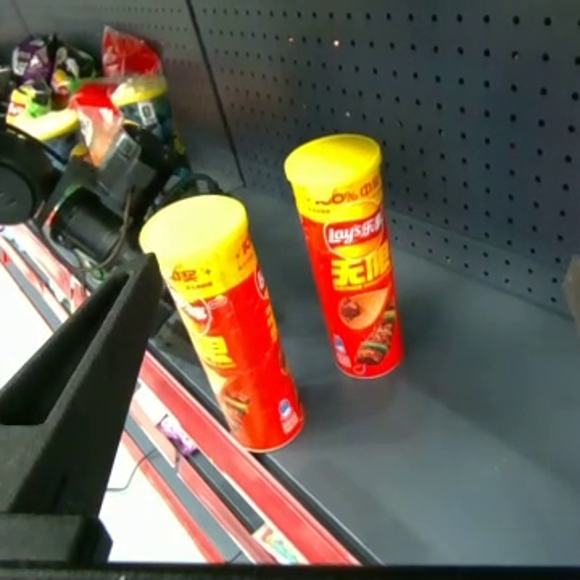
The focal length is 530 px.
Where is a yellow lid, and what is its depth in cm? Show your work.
Pixel: (334, 160)
Endpoints: (288, 174), (379, 148)
Apparent span = √((379 - 288)² + (174 - 148)²) = 95 px
Actual span ≈ 6.4 cm
Distance = focal length × actual span / apparent span = 530 × 6.4 / 95 = 35.7 cm
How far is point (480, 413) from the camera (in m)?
0.429
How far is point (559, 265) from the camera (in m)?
0.475
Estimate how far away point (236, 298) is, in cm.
33.6
